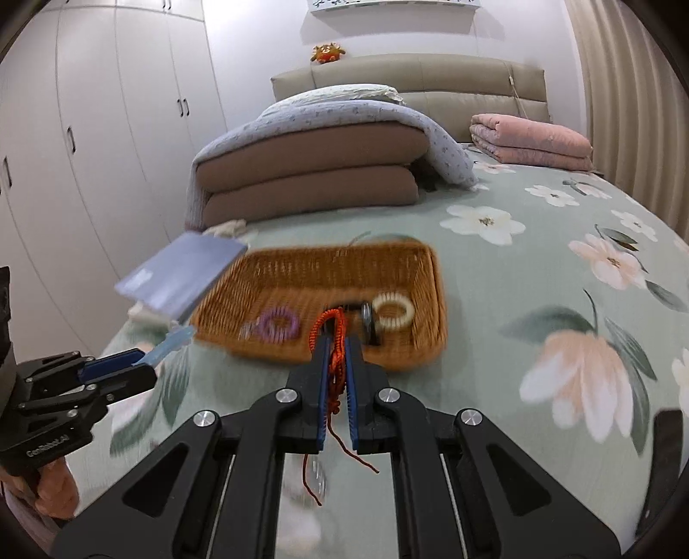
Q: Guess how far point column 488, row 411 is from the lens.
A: It's about 20.3 centimetres away.
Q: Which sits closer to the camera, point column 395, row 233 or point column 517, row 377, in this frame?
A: Point column 517, row 377 is the nearer one.
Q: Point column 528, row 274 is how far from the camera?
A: Its depth is about 34.8 centimetres.
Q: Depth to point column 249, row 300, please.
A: Around 39.2 centimetres.
